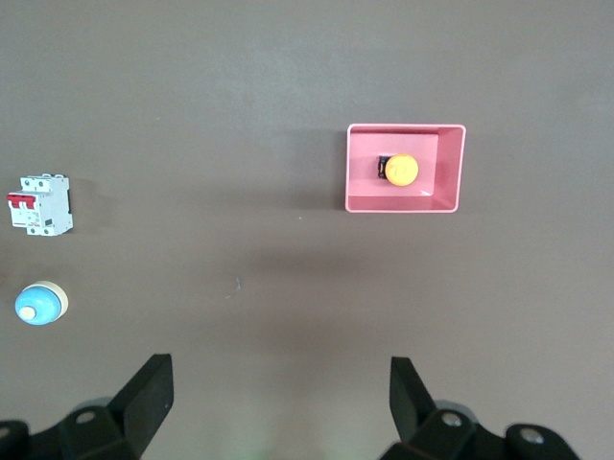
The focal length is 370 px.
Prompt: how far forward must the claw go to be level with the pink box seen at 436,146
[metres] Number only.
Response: 0.373

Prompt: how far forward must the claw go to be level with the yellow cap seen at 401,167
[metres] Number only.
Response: 0.296

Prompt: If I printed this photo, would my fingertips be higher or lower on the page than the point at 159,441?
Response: higher

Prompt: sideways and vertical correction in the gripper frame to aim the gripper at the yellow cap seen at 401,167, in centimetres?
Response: 12.4 to the right, 10.4 up

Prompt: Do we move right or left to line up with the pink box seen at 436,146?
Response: right

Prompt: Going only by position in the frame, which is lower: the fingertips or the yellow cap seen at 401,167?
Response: the fingertips

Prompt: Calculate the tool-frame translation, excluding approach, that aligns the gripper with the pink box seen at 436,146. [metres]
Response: 0.192 to the right, 0.137 up

